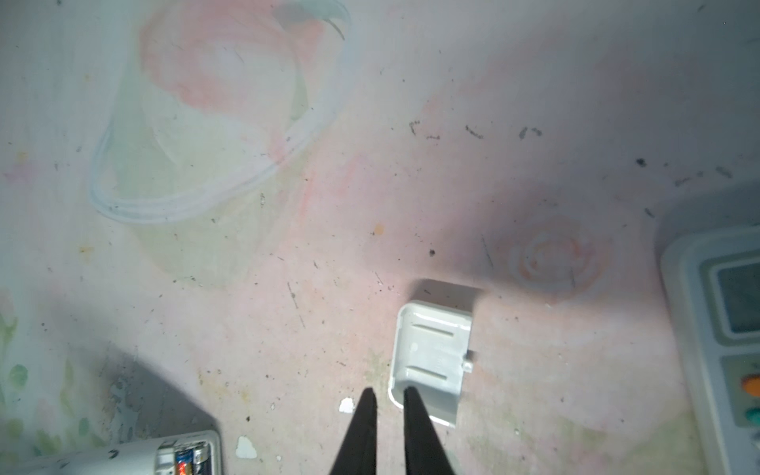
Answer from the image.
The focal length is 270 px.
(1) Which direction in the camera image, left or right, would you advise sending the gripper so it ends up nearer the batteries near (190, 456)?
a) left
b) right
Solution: a) left
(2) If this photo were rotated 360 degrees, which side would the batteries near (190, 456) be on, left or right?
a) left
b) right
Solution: a) left
